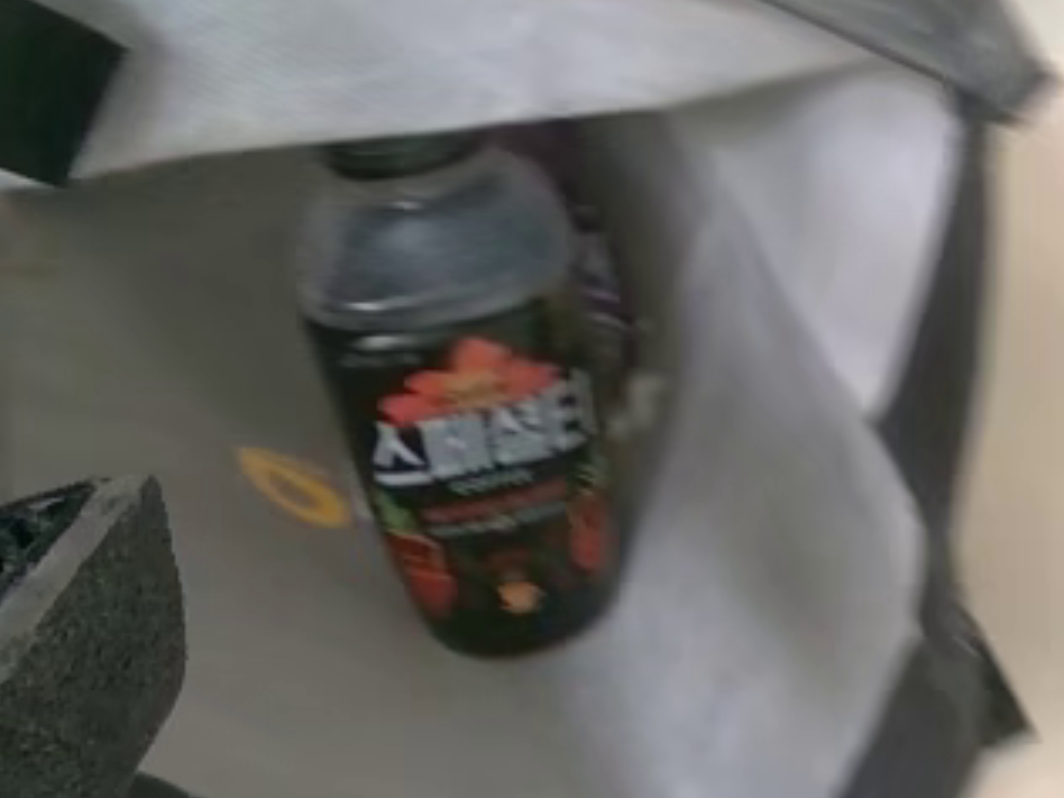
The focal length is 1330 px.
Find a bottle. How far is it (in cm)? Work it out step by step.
Position in the image: (439, 244)
Opposite edges: (342, 414), (595, 372)
Span in pixels = √((595 − 342)² + (414 − 372)²) = 256 px
True span ≈ 6.4 cm
Depth = focal length × true span / span in pixels = 1330 × 6.4 / 256 = 33.2 cm
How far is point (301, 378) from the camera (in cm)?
44.7
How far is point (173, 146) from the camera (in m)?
0.202
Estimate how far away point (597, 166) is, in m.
0.386
